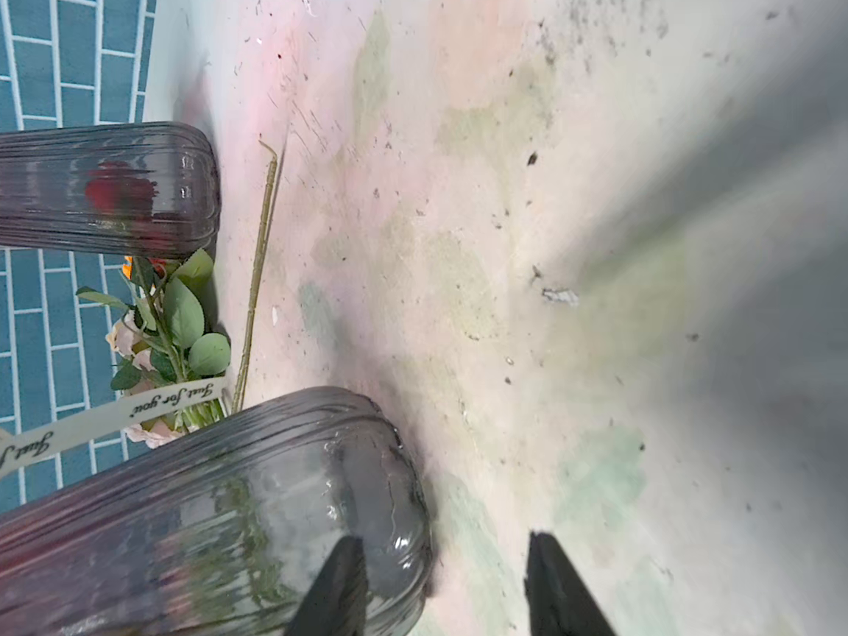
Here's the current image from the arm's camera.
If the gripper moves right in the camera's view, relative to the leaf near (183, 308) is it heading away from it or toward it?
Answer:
away from it
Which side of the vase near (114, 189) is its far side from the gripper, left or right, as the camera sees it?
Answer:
left
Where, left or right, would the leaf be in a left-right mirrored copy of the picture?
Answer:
right
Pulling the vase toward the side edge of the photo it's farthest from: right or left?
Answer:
right
